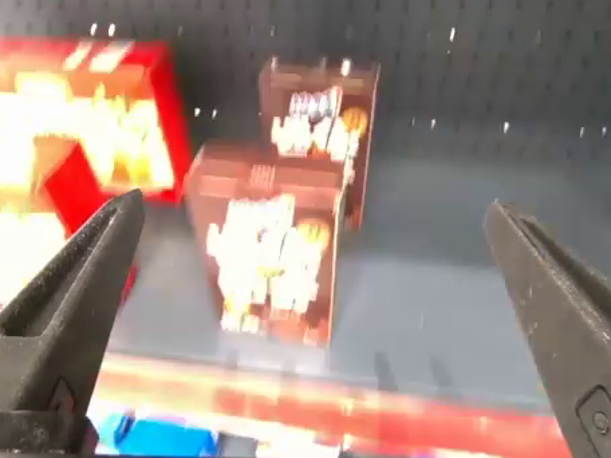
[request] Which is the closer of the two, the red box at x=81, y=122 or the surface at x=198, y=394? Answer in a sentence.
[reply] The nearer to the camera, of the red box at x=81, y=122 and the surface at x=198, y=394, is the surface at x=198, y=394.
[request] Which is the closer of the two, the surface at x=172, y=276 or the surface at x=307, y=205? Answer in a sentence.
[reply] The nearer to the camera, of the surface at x=172, y=276 and the surface at x=307, y=205, is the surface at x=307, y=205.
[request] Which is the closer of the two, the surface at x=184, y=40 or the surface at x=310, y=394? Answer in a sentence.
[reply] The nearer to the camera, of the surface at x=184, y=40 and the surface at x=310, y=394, is the surface at x=310, y=394.
